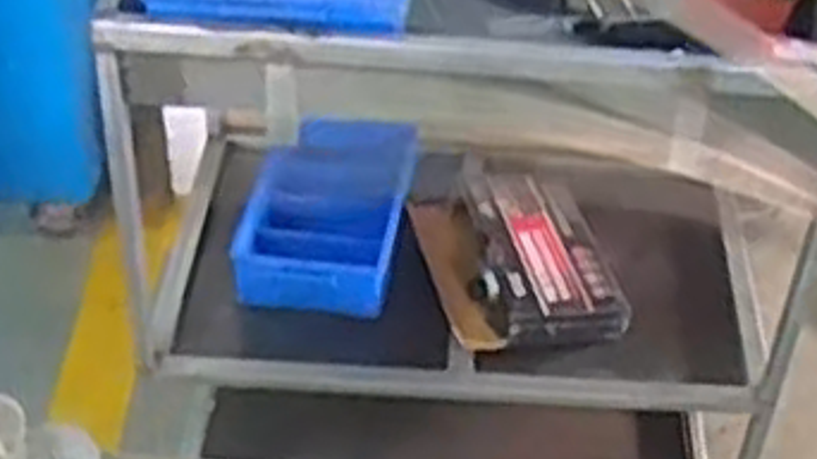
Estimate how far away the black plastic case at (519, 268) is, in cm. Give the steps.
Edges: (471, 161), (566, 348)
True size ≈ 27.8 cm
Apparent size = √((566 − 471)² + (348 − 161)²) = 210 px
Focal length ≈ 1340 px
Depth = focal length × true size / apparent size = 1340 × 27.8 / 210 = 177.4 cm
